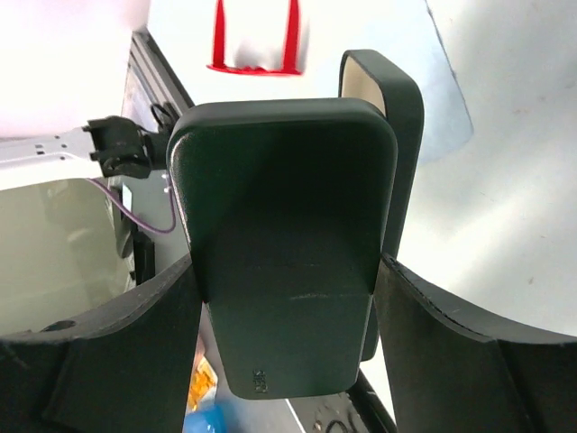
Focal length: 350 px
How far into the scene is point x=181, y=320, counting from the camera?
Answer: Approx. 113 millimetres.
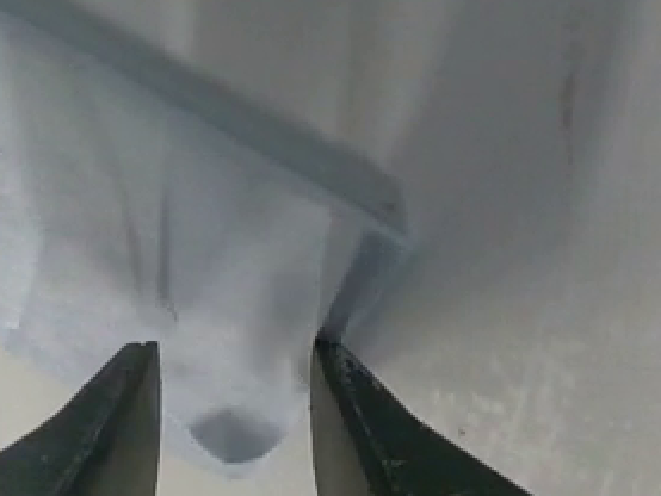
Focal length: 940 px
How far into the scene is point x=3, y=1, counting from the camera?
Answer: Approx. 137 millimetres.
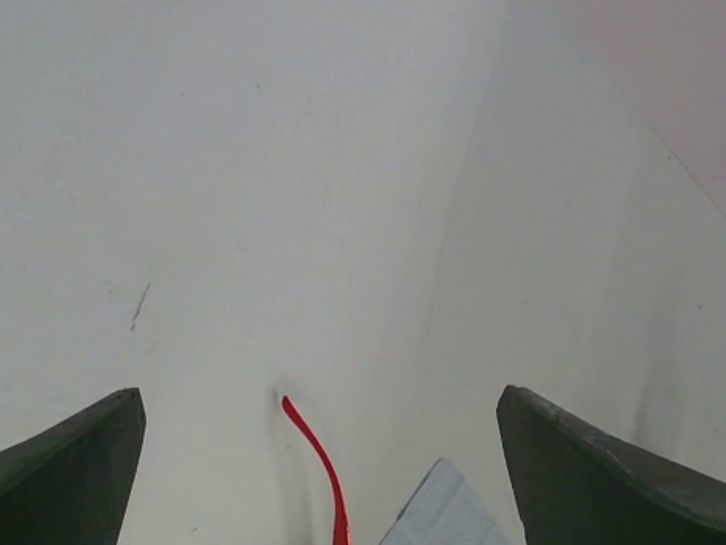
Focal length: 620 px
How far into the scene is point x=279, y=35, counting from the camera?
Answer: Approx. 370 millimetres.
